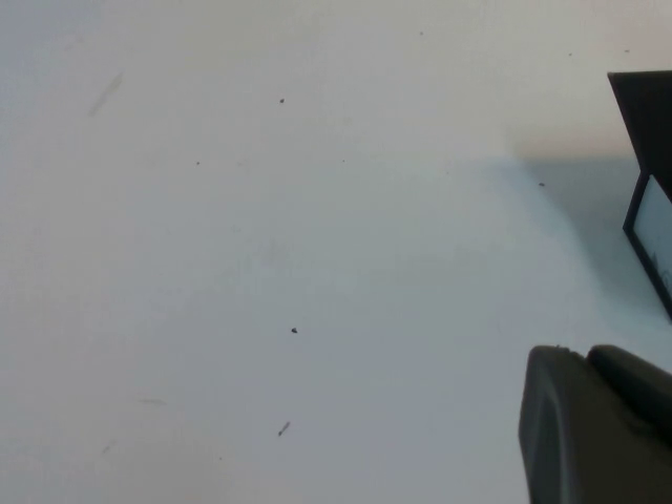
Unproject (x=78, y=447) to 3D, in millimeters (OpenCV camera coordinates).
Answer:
(-112, 83, 283)

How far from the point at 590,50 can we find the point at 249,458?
1.316ft

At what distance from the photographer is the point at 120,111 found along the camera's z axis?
19.57 inches

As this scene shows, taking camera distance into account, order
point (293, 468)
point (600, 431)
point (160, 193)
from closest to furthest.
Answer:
point (600, 431), point (293, 468), point (160, 193)

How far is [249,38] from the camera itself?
569 mm

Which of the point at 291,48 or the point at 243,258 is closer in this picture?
the point at 243,258

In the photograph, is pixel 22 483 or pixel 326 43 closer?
pixel 22 483

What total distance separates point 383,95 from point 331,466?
30.1 cm

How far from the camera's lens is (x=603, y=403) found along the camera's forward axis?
0.286 ft

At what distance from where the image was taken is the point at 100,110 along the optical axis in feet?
1.639

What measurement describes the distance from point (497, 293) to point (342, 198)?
0.117m

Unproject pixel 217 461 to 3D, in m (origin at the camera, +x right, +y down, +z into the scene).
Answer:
(-0.048, 0.085, 0.271)

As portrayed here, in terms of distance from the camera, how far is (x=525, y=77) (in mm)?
471

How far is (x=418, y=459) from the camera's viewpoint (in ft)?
0.857

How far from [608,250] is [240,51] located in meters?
0.356

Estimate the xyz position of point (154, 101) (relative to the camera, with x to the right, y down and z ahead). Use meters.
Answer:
(-0.140, -0.126, 0.503)

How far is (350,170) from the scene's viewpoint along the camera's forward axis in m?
0.412

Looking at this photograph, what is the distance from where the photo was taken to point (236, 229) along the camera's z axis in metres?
0.380

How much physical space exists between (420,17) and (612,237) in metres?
0.309

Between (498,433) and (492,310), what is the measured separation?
0.068m

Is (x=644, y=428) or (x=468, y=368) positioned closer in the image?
(x=644, y=428)

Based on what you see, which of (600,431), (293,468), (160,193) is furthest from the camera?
(160,193)

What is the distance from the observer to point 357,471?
26.0 cm
